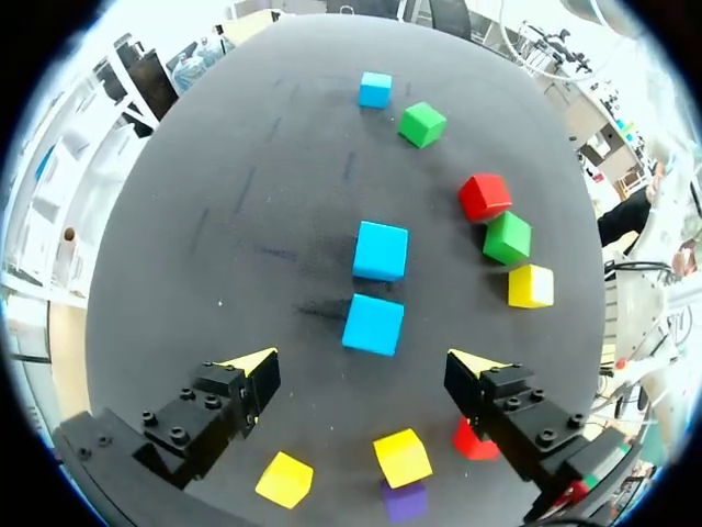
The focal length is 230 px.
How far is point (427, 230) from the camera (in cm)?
17.7
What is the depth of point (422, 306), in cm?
16.3
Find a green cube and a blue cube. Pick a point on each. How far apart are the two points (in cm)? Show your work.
Green cube: at (422, 125), depth ≈ 17.0 cm
Blue cube: at (374, 323), depth ≈ 12.9 cm
Difference in the image plane ≈ 16.3 cm
Depth difference = 17.0 - 12.9 = 4.1 cm
Distance = sqrt(difference in the image plane^2 + depth difference^2) = sqrt(16.3^2 + 4.1^2) = 16.8 cm
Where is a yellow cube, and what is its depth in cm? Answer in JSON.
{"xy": [400, 452], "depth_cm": 11.2}
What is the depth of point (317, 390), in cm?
14.3
